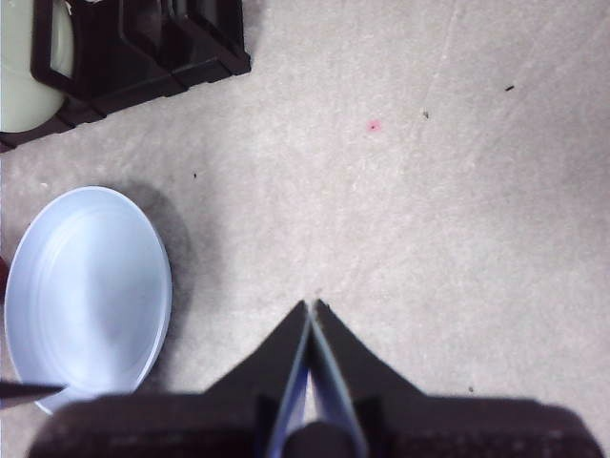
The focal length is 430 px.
How far away from the viewer does the plate at pixel (88, 302) sit?
[A] 575 mm
[B] 1172 mm
[C] 403 mm
[D] 821 mm
=> C
Which way should the end effector shift to line up with the plate at pixel (88, 302), left or right?
[A] left
[B] right
=> A
